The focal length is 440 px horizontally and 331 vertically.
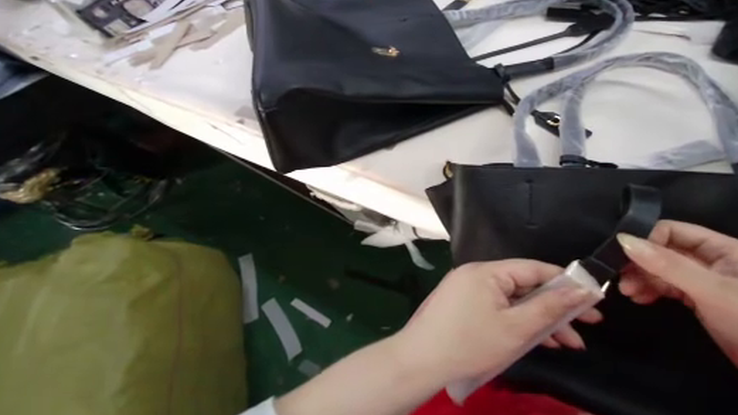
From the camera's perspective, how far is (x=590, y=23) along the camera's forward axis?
0.508 meters

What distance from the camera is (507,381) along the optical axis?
40.7 centimetres

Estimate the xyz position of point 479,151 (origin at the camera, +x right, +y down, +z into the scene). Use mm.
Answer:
(121, -80, 472)

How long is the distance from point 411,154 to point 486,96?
0.119m

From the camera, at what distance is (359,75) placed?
40.1 centimetres

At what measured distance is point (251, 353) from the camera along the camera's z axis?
3.998 feet

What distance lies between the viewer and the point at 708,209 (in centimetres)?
31.7

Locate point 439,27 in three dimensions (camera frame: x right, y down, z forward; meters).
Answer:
(0.091, -0.310, 0.522)

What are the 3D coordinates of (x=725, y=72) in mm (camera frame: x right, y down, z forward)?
(403, -194, 426)

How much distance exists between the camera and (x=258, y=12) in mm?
447

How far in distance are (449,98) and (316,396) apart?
0.333m

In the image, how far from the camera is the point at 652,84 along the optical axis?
45.0 centimetres

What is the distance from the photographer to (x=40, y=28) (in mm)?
783

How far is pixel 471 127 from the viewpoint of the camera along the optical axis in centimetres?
48.0
